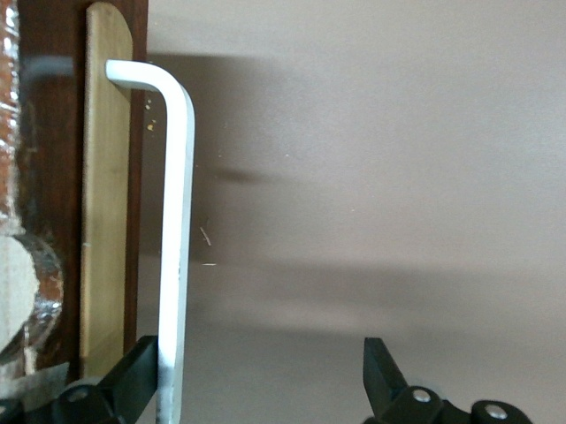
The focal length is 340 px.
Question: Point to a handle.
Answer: (178,222)

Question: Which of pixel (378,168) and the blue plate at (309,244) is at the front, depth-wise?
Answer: Not found.

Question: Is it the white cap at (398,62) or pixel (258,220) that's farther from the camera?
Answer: Not visible.

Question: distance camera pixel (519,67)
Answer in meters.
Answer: 0.256 meters.

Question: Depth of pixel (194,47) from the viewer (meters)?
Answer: 0.270 meters.

